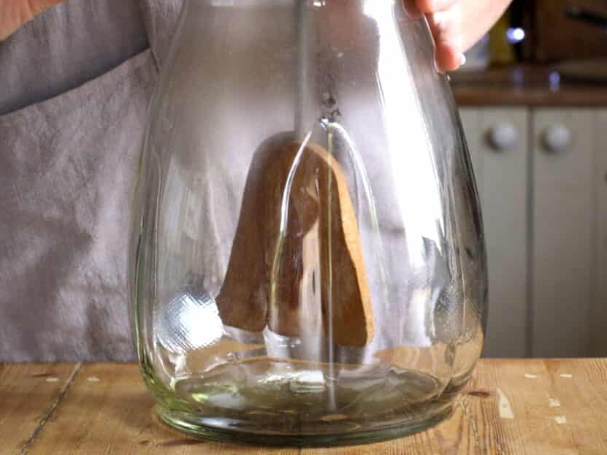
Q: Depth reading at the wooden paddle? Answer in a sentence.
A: It's about 0.836m away.
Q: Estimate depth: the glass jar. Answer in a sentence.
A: The camera is 0.838m from the glass jar.
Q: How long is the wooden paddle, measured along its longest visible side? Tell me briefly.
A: 0.093m end to end.
